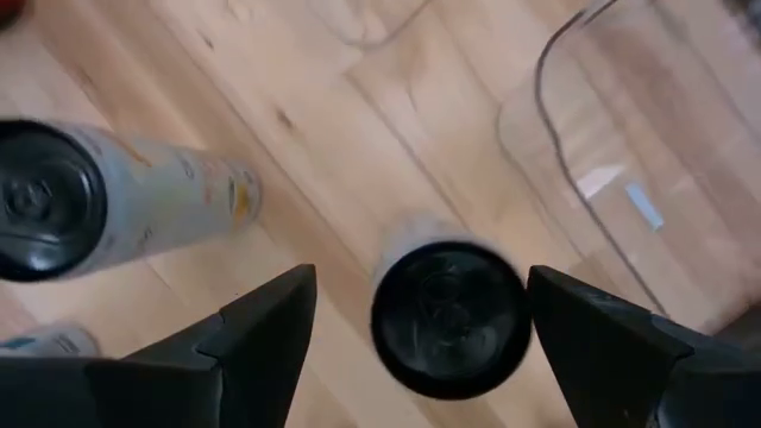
The camera depth at the dark-topped silver can at x=450, y=315 is 3.6 inches.
